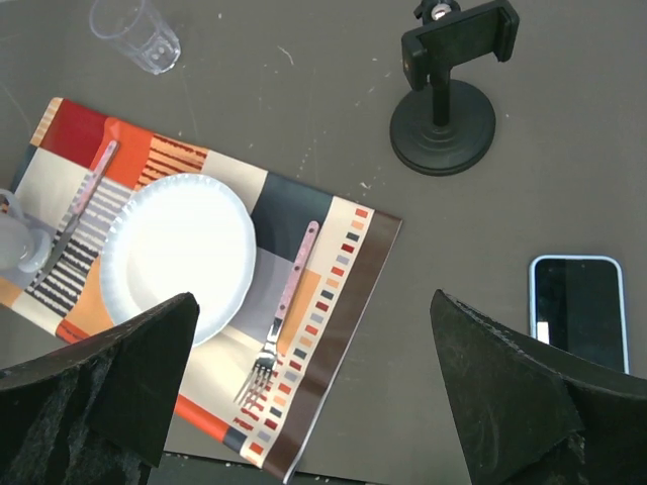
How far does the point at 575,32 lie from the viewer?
1.403 feet

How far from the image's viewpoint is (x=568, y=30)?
43.0cm

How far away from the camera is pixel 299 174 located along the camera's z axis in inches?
18.93

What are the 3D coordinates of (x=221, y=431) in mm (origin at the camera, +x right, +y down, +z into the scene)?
(-109, 200, 423)

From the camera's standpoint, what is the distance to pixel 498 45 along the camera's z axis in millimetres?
271

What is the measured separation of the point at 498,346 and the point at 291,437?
37.7 cm

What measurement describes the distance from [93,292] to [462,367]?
0.529 m

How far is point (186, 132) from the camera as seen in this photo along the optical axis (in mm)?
540

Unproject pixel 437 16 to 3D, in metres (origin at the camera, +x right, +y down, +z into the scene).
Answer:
(0.081, -0.164, 0.280)

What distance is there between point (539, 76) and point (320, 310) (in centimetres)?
35.1

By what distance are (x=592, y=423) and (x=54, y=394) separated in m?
0.091

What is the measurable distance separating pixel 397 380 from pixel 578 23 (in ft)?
1.418

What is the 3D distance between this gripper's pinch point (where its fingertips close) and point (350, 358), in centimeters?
29.0

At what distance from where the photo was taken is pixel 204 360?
0.457 metres

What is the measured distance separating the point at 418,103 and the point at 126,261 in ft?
1.289

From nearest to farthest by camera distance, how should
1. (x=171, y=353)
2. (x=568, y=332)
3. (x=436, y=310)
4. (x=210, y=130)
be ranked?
(x=171, y=353), (x=436, y=310), (x=568, y=332), (x=210, y=130)

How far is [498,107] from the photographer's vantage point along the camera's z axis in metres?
0.433

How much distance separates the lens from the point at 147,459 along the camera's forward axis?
10.7 cm

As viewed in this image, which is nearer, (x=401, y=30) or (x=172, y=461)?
(x=172, y=461)

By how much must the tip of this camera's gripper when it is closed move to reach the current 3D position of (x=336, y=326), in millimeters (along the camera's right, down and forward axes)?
(17, 68, 281)

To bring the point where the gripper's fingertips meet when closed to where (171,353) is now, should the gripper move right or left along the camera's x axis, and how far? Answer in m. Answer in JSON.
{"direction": "left", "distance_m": 0.044}

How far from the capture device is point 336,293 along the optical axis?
0.437 meters

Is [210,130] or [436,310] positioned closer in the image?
[436,310]

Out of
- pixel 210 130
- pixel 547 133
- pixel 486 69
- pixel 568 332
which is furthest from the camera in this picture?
pixel 210 130

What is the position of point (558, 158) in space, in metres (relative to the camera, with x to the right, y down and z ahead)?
(0.243, -0.091, 0.405)

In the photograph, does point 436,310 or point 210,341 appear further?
point 210,341

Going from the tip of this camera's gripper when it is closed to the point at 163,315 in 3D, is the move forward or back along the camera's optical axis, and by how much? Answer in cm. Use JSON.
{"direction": "back", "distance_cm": 3.2}
